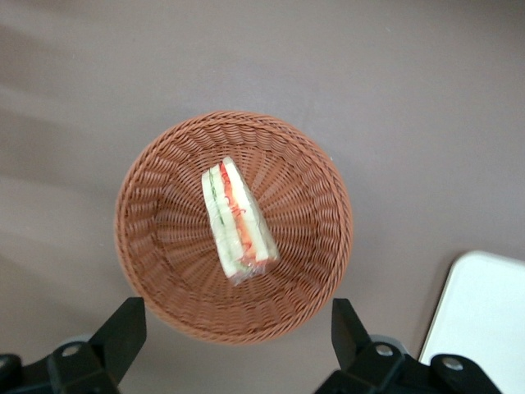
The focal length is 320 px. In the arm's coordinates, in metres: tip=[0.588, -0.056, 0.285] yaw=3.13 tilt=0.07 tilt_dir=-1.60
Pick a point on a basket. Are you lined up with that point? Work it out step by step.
Basket: at (166, 250)
Spot straight below the gripper: (251, 236)
Gap right in the picture ≈ -0.122 m
Gap up in the picture ≈ -0.041 m
Picture right, in the arm's axes = (cos(yaw), sin(yaw)) = (cos(3.13), sin(3.13)) = (-1.000, 0.012)
Picture up, in the arm's axes = (-sin(yaw), cos(yaw)) = (-0.012, -1.000)
Move = gap right × picture right + gap up × picture up = -0.122 × (-1.000, 0.012) + (-0.041) × (-0.012, -1.000) = (0.122, 0.040) m
New position = tip + move = (0.588, -0.056) + (0.122, 0.040) = (0.710, -0.016) m
Distance to move = √(0.122² + 0.040²) = 0.128 m
Lined up (within 0.02 m)? 0.128 ≥ 0.02, so no
